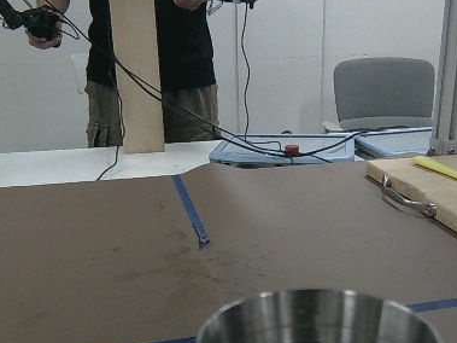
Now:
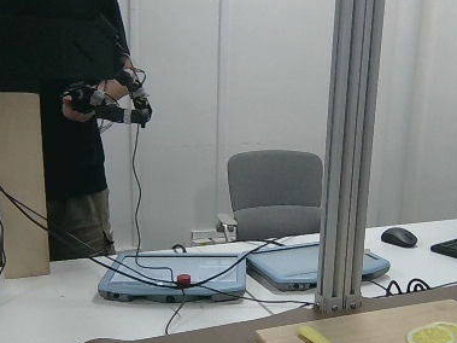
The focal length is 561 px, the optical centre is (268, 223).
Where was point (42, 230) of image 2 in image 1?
[157, 102]
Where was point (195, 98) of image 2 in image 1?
[303, 6]
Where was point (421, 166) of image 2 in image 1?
out of view
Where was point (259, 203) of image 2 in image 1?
[366, 113]
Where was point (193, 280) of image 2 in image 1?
[301, 150]
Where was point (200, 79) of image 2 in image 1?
out of view
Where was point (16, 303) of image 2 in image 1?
[134, 169]
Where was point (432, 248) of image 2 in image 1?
out of view
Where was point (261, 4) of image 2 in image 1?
out of view
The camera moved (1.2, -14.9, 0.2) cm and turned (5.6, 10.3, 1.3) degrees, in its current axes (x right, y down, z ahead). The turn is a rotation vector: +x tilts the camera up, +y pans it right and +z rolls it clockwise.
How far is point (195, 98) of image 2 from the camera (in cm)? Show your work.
In image 1: (303, 6)
Lens distortion: small
Without the rotation = (303, 6) rotated by (-5.6, -10.3, -1.3) degrees = (198, 66)
Shift in y = 66 − 98 = -32 px
Pixels from centre = 66 − 223 = -157 px
Depth = (focal length × move down − pixels from centre × move ahead) / shift = (561 × (-14.9) − (-157) × 0.2) / (-32) = (-8358.9 − (-31.4)) / (-32) = -8327.5 / (-32) = 260.2 cm
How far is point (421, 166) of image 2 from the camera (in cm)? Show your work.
In image 1: out of view, so can't triangulate
Depth ≈ 281.8 cm
